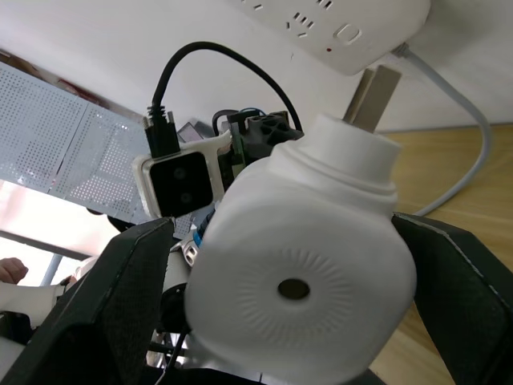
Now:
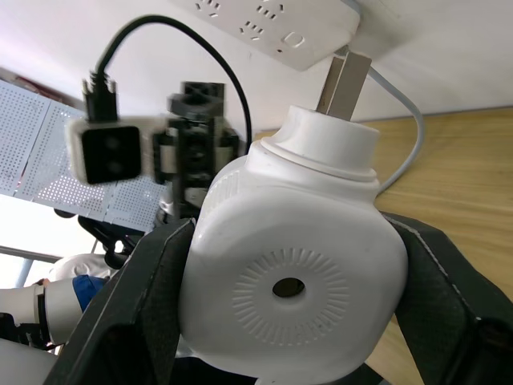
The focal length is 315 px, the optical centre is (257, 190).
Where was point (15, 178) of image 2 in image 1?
[50, 176]
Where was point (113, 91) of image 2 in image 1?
moved
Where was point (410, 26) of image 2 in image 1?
[496, 14]
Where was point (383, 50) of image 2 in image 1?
[452, 47]
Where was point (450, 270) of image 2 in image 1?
on the gripper
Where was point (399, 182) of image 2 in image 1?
[455, 200]
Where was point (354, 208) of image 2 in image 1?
moved
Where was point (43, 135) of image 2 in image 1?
[79, 136]
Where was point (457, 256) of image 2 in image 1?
on the gripper
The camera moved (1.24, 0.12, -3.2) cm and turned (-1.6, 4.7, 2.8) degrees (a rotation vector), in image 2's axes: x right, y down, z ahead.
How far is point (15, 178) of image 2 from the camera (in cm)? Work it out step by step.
Same point in image 1: (50, 176)
Lens distortion: small
Without the rotation = (50, 176) rotated by (1.6, -4.7, -2.8) degrees = (10, 177)
Disparity in x = 10 − 15 = -5 px, too small to triangulate
Depth ≈ 123.8 cm
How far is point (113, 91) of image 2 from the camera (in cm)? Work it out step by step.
Same point in image 1: it moved, so can't triangulate
Depth ≈ 20.5 cm
